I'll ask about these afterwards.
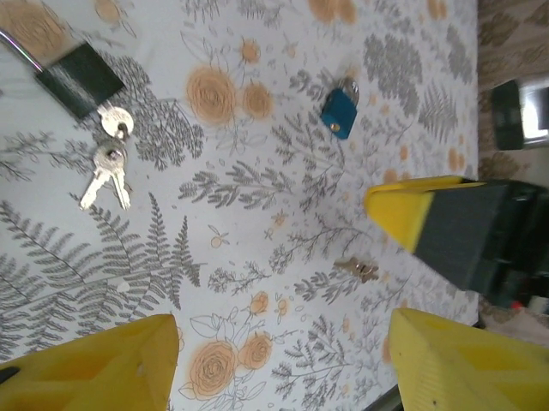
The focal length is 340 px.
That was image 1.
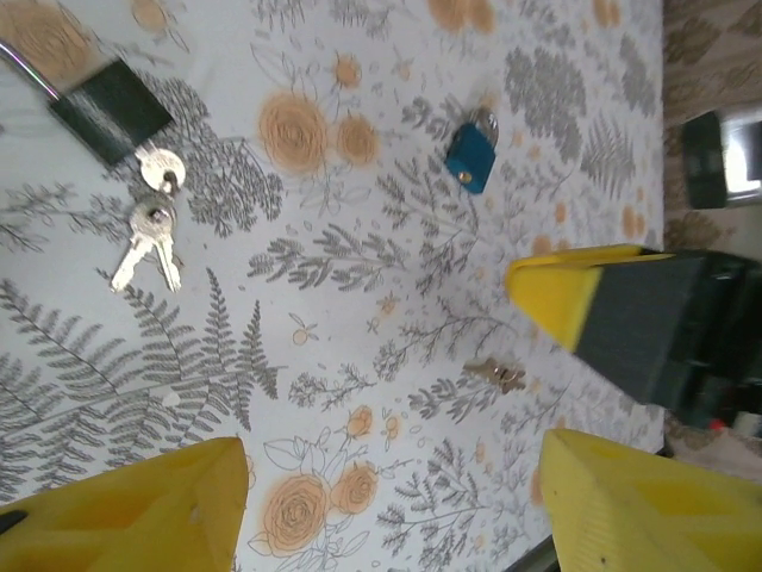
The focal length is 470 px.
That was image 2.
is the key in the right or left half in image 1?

left

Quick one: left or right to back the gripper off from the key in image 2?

right

